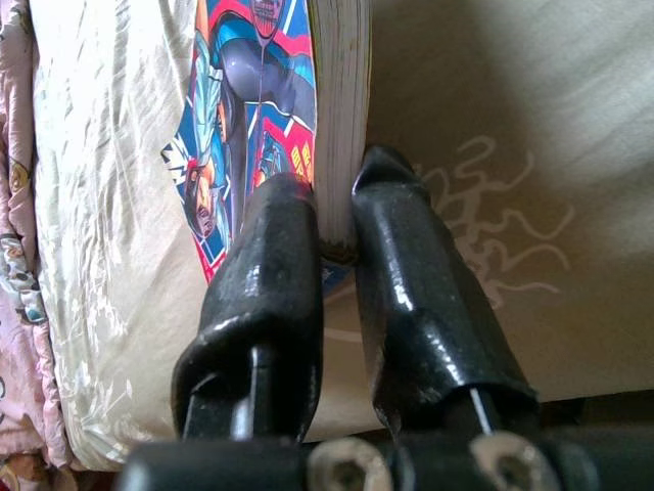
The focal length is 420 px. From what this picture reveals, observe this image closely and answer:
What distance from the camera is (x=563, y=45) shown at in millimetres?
97

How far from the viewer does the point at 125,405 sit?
1.382 feet

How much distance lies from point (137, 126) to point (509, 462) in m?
0.335

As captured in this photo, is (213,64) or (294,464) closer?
(294,464)

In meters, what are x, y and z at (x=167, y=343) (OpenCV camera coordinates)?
(-0.116, 0.075, 0.303)

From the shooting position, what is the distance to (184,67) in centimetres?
25.3

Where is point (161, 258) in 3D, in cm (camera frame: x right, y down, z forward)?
(-11.7, 1.2, 29.6)

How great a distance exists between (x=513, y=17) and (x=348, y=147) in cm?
6.3

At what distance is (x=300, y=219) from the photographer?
0.068m

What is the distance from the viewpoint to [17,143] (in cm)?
80.4

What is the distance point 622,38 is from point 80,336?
0.665 metres

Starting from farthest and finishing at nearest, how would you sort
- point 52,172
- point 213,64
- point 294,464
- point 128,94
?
point 52,172
point 128,94
point 213,64
point 294,464

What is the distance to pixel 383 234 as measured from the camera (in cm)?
6.7

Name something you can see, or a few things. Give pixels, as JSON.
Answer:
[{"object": "comic book", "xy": [307, 122]}]

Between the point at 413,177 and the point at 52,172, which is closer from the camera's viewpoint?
the point at 413,177

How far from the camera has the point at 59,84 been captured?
1.881 feet

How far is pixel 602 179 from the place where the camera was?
0.091 meters

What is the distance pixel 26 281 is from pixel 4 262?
6.7 centimetres
